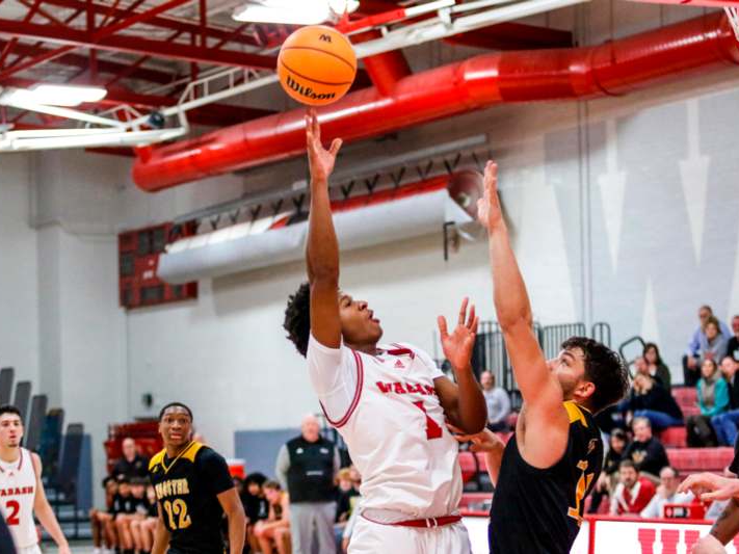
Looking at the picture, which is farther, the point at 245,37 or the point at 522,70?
the point at 245,37

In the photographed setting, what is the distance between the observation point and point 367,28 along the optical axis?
15016 mm

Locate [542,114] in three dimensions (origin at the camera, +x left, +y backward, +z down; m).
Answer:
(-2.65, -19.19, -2.49)

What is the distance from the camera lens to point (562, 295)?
61.3 ft

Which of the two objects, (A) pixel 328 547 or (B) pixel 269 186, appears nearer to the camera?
(A) pixel 328 547

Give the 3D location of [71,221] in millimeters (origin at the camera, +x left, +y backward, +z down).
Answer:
(6416, -26851, -1185)

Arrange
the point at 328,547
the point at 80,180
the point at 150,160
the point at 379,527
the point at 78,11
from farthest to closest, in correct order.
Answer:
the point at 80,180 > the point at 150,160 > the point at 78,11 > the point at 328,547 > the point at 379,527

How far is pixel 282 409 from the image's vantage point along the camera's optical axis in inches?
929

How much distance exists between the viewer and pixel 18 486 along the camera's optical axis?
1006cm

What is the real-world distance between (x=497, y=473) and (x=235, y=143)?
52.7 feet

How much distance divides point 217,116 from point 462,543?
1934cm

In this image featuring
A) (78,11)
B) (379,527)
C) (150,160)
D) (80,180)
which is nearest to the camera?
(379,527)

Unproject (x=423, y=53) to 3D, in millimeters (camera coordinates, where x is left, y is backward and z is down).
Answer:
(-908, -20986, -3755)

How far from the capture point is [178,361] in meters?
26.2

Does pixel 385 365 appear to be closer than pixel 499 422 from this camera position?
Yes

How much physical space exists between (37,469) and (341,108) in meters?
9.96

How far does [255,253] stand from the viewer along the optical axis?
23.0 meters

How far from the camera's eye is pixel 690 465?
14903mm

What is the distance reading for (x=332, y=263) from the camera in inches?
199

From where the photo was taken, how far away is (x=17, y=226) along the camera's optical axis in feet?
88.8

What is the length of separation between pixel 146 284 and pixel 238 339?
10.7 ft

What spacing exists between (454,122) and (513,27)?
2623mm

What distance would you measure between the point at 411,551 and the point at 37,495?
5931 millimetres
